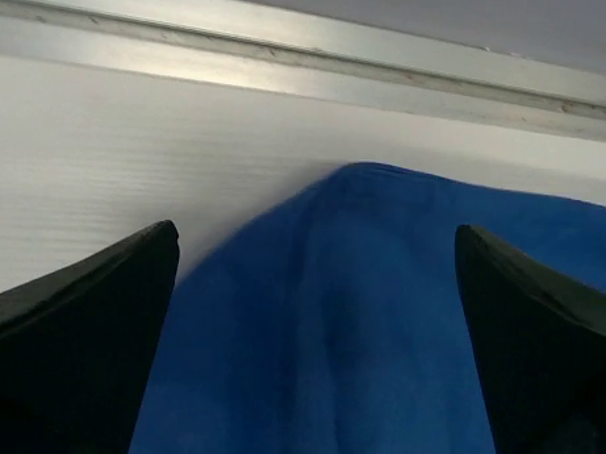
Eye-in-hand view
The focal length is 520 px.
Compute the depth of the blue cloth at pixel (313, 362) in camera coordinates.
The blue cloth sits about 25.1 centimeters away.
